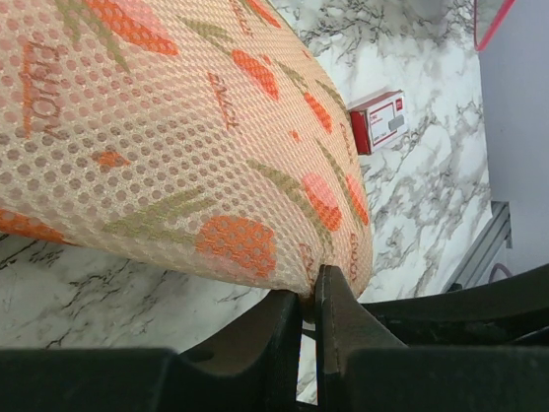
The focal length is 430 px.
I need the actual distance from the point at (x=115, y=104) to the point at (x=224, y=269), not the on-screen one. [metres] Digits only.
0.047
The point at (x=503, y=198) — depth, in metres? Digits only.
0.639
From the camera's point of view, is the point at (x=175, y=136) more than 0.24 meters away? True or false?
false
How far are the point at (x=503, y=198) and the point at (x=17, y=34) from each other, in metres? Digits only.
0.684
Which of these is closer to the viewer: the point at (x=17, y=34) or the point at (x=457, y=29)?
point at (x=17, y=34)
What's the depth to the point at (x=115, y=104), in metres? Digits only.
0.106
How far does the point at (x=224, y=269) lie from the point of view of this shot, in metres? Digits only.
0.114
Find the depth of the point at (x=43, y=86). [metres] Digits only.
0.099
